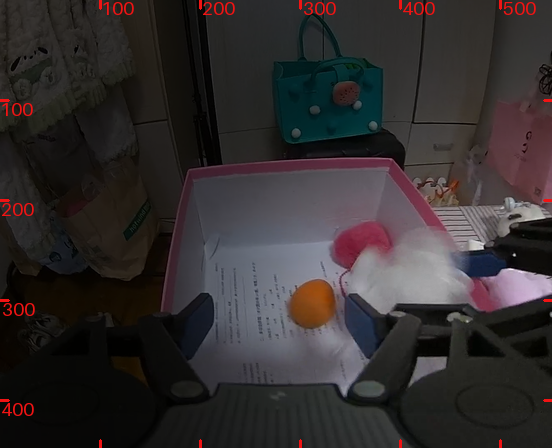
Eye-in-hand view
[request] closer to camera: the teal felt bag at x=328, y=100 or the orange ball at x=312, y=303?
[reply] The orange ball.
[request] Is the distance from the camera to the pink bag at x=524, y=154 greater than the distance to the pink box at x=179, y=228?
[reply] Yes.
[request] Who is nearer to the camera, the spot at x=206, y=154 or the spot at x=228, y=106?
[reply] The spot at x=228, y=106.
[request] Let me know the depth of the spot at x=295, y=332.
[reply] About 0.271 metres.
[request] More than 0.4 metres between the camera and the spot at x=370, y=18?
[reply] Yes.
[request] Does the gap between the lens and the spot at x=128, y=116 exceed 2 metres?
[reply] No.
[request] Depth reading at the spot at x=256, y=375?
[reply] About 0.238 metres.
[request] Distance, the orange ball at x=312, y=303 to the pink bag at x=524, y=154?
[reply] About 0.966 metres.
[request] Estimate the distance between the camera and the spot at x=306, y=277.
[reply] About 0.321 metres.
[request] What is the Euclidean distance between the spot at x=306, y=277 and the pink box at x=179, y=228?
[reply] About 0.151 metres.
